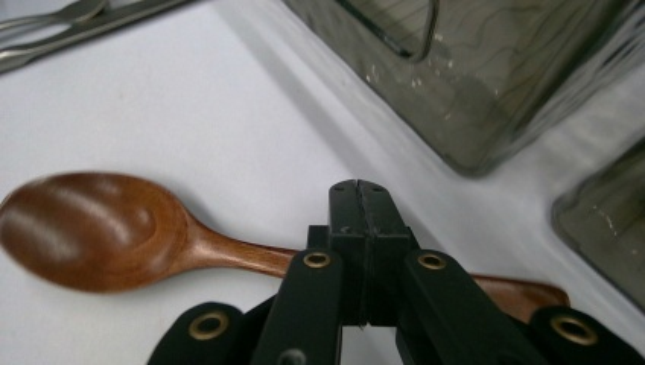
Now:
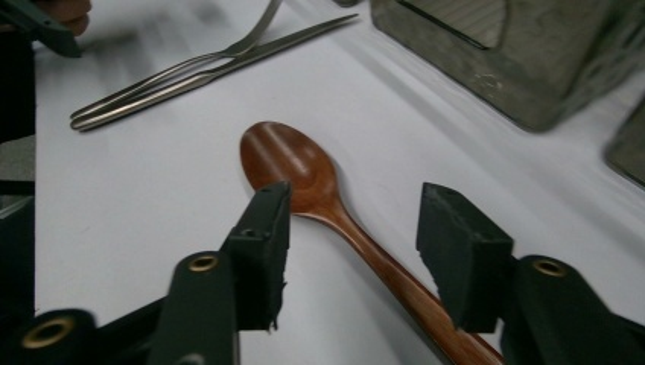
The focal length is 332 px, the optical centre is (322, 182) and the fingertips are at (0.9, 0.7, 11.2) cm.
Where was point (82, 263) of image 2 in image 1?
out of view
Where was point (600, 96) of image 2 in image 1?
[553, 126]
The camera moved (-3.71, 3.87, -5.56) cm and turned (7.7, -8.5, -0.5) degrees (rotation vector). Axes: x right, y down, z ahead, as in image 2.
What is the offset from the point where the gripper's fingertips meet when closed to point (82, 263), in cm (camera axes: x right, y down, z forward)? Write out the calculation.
Same point in image 1: out of view, so can't triangulate
Depth by eye ≈ 18.4 cm
Right of the camera = (x − centre x) × depth ÷ focal length = (82 − 322) × 18.4 ÷ 332 = -13.3 cm
Down from the camera = (y − centre y) × depth ÷ focal length = (263 − 182) × 18.4 ÷ 332 = 4.5 cm
Offset = (right, down, depth) − fingertips = (-13.3, 4.5, 18.4) − (0.9, 0.7, 11.2) = (-14.2, 3.8, 7.2) cm
Would closing now pinch that exact spot? no
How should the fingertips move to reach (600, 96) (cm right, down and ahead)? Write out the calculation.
Same point in image 1: (553, 126)
Lens distortion: small
Without the rotation = (553, 126) rotated by (-7.7, 8.5, 0.5) degrees = (631, 169)
Shift in y = 169 − 96 = 73 px
Pixels from centre = 169 − 182 = -13 px
Depth = (focal length × move down − pixels from centre × move ahead) ÷ shift = (332 × 3.87 − (-13) × (-5.56)) ÷ 73 = (1284.84 − 72.28) ÷ 73 = 1212.56 ÷ 73 = 16.6 cm
Right of the camera ≈ 14.1 cm
Down from the camera ≈ -4.4 cm
Offset = (right, down, depth) − fingertips = (14.1, -4.4, 16.6) − (0.9, 0.7, 11.2) = (13.2, -5.1, 5.4) cm
Would closing now pinch that exact spot? no
